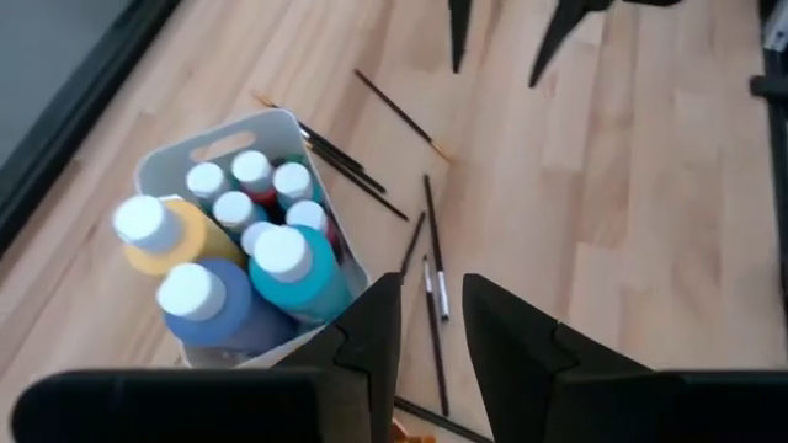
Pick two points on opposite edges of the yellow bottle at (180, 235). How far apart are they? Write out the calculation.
Physical size ~ 6.5 cm
Edge pixels: (118, 235), (227, 235)
Apparent size = 227 - 118 = 109 px
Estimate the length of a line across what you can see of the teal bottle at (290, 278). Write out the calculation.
Physical size ~ 4.6 cm
Edge pixels: (259, 292), (333, 260)
Apparent size = sqrt((333 - 259)**2 + (292 - 260)**2) = 81 px
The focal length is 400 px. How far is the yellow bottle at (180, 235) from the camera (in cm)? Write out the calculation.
Distance from the camera = focal length * physical size / apparent size = 400 * 6.5 / 109 = 23.9 cm
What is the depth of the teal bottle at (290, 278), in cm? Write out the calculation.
Distance from the camera = focal length * physical size / apparent size = 400 * 4.6 / 81 = 22.7 cm
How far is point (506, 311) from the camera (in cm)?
7.9
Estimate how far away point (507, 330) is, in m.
0.07
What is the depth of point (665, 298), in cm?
37.1
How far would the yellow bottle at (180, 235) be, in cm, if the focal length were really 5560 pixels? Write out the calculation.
Distance from the camera = focal length * physical size / apparent size = 5560 * 6.5 / 109 = 331.6 cm
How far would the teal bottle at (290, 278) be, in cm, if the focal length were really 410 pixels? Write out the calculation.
Distance from the camera = focal length * physical size / apparent size = 410 * 4.6 / 81 = 23.3 cm
